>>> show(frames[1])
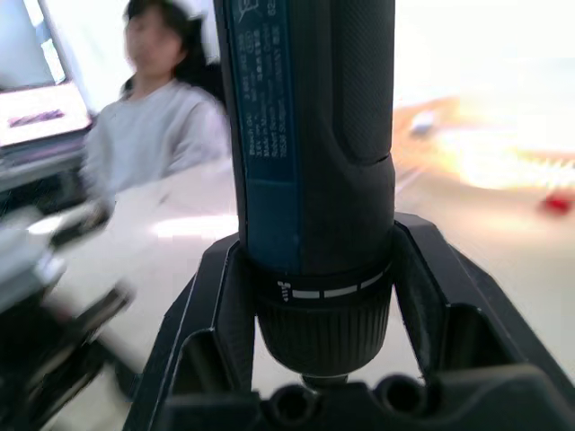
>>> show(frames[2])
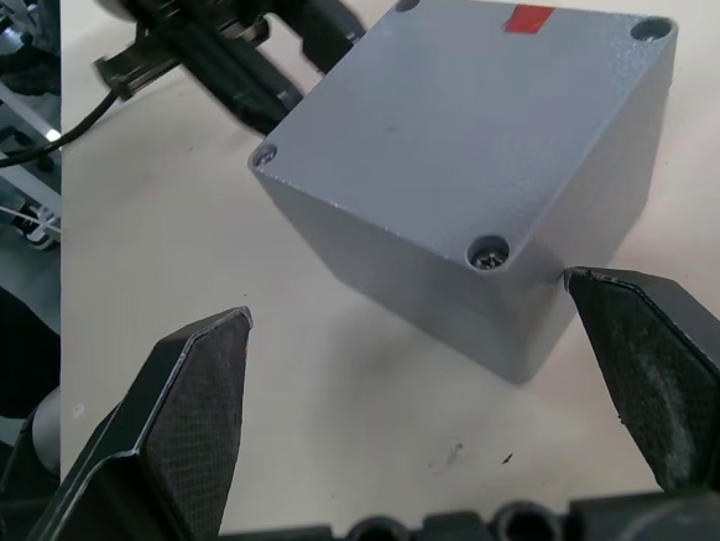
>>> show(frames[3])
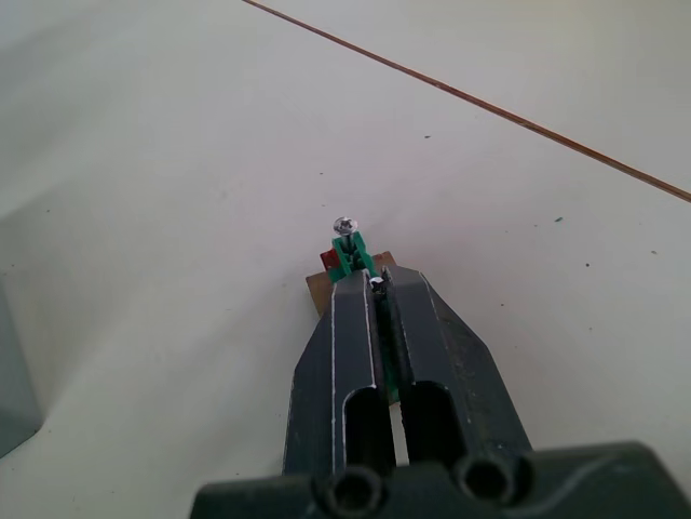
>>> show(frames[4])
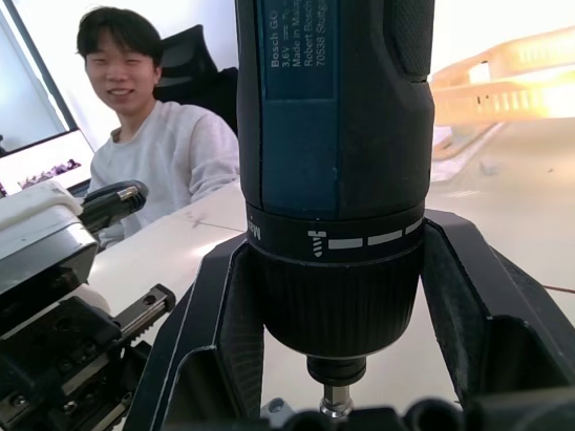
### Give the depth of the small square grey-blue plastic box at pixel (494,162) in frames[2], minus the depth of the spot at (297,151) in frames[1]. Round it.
3 centimeters

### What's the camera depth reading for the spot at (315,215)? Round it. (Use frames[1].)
7 centimeters

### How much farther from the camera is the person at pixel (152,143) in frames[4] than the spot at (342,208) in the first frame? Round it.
87 centimeters

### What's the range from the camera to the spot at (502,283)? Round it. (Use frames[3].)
12 centimeters

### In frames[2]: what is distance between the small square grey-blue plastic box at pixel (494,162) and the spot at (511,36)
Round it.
4 centimeters

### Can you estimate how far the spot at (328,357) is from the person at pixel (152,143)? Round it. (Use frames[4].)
93 centimeters

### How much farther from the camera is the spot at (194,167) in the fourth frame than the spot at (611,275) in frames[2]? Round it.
86 centimeters

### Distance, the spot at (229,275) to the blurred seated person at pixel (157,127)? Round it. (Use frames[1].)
95 centimeters

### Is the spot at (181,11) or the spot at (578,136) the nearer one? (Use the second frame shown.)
the spot at (578,136)

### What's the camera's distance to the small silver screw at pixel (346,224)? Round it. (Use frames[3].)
11 centimeters

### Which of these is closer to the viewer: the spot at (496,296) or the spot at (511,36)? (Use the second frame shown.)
the spot at (496,296)

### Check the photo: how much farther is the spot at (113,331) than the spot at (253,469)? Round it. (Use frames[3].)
3 centimeters

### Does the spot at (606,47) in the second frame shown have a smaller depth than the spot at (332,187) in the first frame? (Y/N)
N

